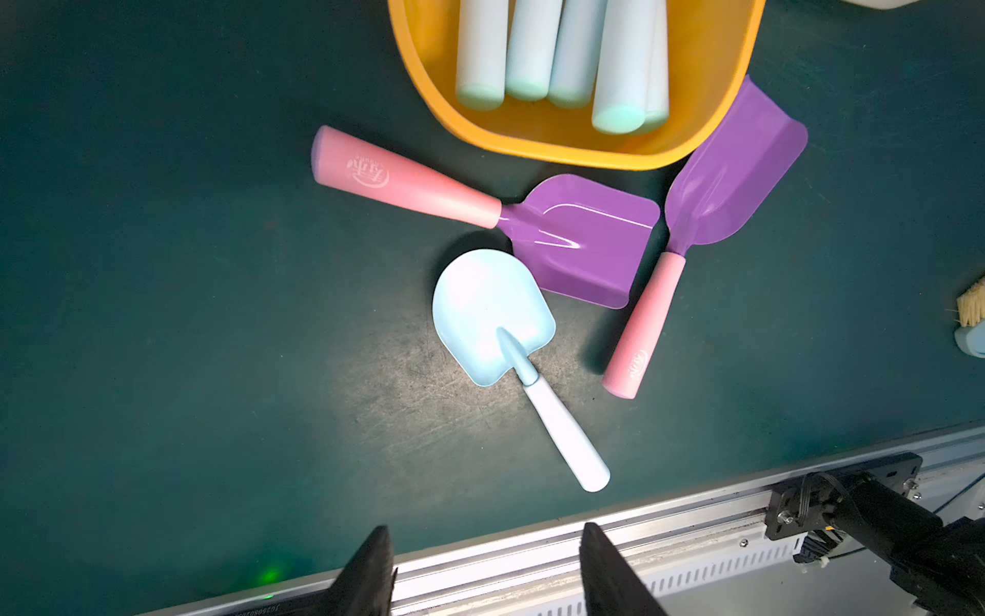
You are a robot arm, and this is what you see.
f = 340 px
Operator: To slide the purple shovel near column 733, row 170 toward the pink handle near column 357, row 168, which way should I push it, right or left, from the camera's view?
Robot: left
Operator: With image x growing to the right, if the target is the purple shovel near column 733, row 170 and the gripper is at the pink handle, is the error (target x minus gripper x) positive or negative?
Robot: positive
